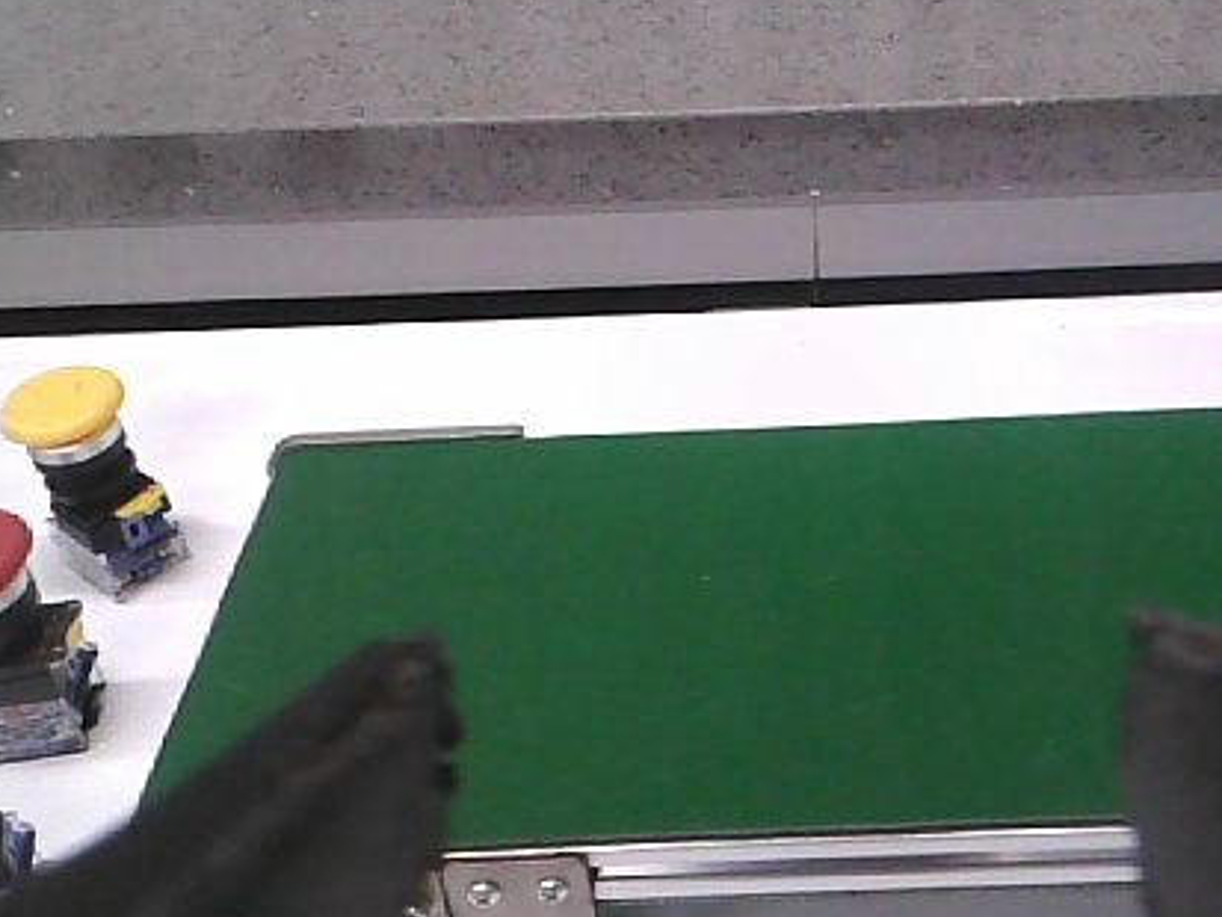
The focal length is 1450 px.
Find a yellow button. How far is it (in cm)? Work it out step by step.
Pixel: (66, 403)
Edges: (4, 406), (119, 406)
Apparent size = 119 - 4 = 115 px
Real size ≈ 3.6 cm
Depth = focal length × real size / apparent size = 1450 × 3.6 / 115 = 45.4 cm
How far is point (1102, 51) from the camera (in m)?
0.594
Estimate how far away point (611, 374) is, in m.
0.592
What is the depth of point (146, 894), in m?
0.073
